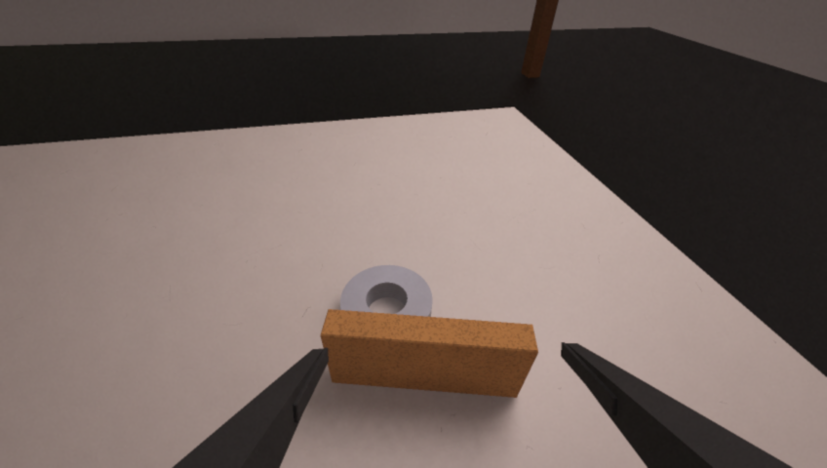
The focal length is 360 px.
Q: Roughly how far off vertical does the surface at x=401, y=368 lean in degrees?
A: 0
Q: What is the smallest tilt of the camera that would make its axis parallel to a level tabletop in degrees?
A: 41
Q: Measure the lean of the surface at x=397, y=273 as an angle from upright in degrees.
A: 90
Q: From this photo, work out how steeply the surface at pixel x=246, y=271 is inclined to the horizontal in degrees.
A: 0
